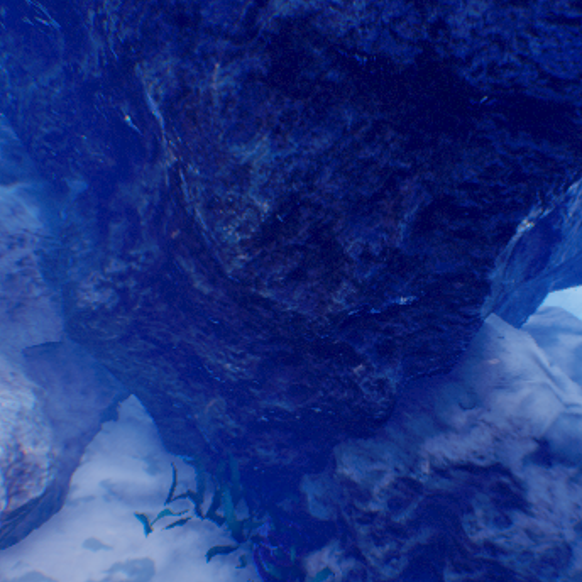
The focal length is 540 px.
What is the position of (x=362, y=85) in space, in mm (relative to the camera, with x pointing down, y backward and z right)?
(-1381, -3776, 519)

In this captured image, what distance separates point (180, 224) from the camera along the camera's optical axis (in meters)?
4.82

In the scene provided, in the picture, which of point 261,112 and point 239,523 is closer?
point 261,112

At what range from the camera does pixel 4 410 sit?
440 cm

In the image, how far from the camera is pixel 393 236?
4083mm

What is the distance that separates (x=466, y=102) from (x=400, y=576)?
4.32 metres

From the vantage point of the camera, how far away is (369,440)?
5.26 m

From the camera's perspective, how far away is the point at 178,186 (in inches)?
179

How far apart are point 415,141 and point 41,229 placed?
12.7ft

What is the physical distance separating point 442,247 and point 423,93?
1.14 m

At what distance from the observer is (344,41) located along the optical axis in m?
3.63

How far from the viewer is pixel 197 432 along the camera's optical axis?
6.45 m

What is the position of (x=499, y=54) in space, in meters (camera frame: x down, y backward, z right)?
(-1.48, -3.37, 1.33)

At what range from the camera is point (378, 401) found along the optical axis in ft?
16.1

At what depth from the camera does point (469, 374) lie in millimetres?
5047

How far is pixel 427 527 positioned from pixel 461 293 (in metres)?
2.36

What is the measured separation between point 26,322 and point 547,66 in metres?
4.97

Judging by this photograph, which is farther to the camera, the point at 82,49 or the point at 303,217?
the point at 82,49

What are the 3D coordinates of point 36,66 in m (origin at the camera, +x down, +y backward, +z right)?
(-2.08, -5.83, -2.32)

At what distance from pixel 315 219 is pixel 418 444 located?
7.96ft

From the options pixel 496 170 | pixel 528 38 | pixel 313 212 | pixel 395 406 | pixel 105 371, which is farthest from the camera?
pixel 105 371

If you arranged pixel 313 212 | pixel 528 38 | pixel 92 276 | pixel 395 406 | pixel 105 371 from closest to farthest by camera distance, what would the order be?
pixel 528 38 < pixel 313 212 < pixel 395 406 < pixel 92 276 < pixel 105 371

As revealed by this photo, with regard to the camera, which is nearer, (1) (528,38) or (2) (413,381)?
(1) (528,38)
